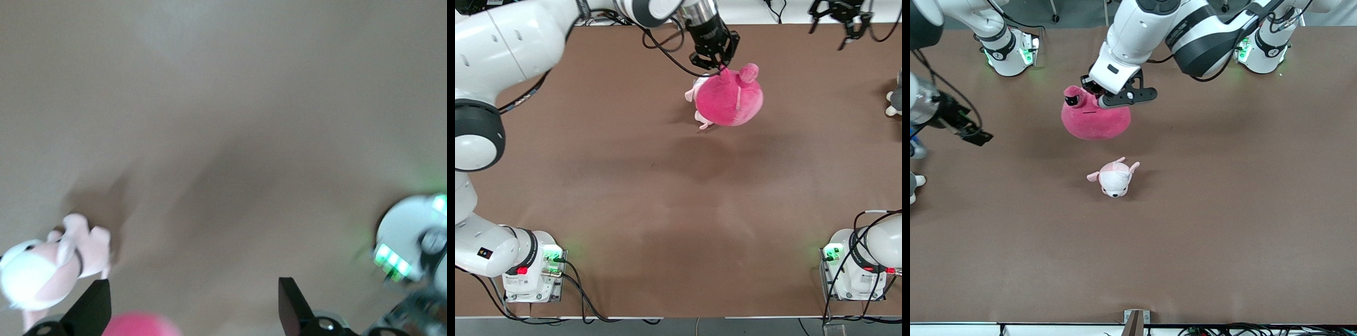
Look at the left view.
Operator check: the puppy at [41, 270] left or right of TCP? Left.
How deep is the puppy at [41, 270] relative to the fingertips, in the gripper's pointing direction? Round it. 24 centimetres.
